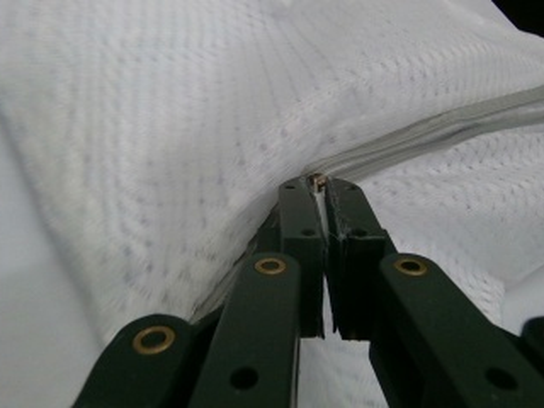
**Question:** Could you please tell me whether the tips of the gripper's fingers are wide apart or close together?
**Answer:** The tips of the gripper's fingers are close together.

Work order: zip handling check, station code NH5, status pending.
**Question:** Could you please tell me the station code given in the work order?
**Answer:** NH5

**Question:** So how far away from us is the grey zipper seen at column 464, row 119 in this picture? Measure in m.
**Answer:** Around 0.160 m

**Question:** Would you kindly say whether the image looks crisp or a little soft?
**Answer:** A little soft and grainy

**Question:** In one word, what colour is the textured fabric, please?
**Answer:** White

